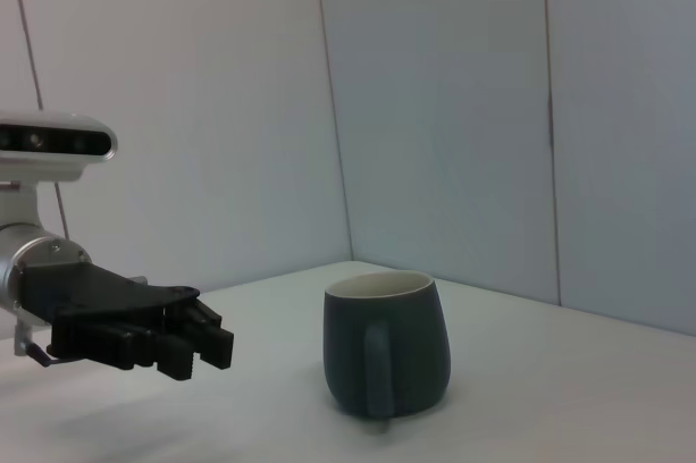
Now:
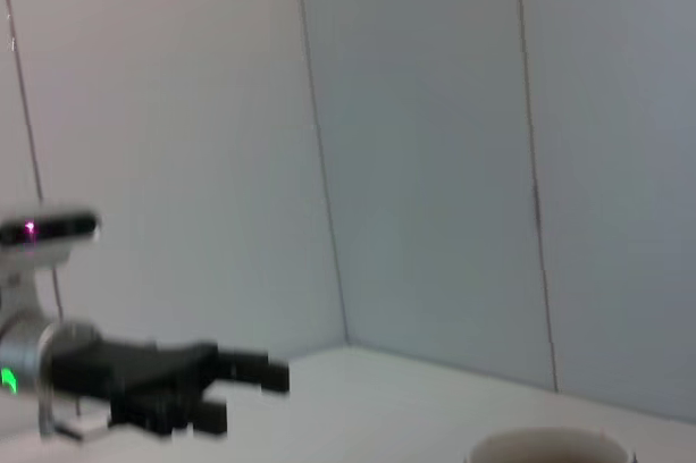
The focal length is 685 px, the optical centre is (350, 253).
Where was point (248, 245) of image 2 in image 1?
[252, 158]
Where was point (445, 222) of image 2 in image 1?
[454, 136]
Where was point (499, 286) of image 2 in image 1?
[506, 202]
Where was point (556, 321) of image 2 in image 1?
[563, 237]
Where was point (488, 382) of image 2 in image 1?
[491, 298]
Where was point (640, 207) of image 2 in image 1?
[658, 118]
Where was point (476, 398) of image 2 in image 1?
[478, 313]
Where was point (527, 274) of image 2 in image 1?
[536, 189]
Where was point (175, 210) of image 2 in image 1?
[177, 119]
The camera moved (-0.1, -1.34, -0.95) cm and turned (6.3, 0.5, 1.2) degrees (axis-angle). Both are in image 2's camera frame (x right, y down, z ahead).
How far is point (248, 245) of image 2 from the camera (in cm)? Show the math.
Same point in image 1: (252, 158)
Lens distortion: small
With the camera's turn undone = (252, 158) rotated by (-6.3, -0.5, -1.2) degrees = (246, 236)
Shift in y = 236 - 245 = -9 px, too small to triangulate
Depth by eye ~ 94.7 cm
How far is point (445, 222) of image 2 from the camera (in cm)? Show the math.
Same point in image 1: (454, 136)
Lens distortion: small
With the camera's turn undone = (454, 136) rotated by (-6.3, -0.5, -1.2) degrees = (445, 210)
Shift in y = 210 - 222 = -12 px
Pixels from centre = 210 - 253 = -43 px
Depth = (focal length * move down - pixels from centre * move ahead) / shift = (685 * (-1.34) - (-43) * (-0.95)) / (-12) = (-917.9 - 40.85) / (-12) = -958.75 / (-12) = 79.9 cm
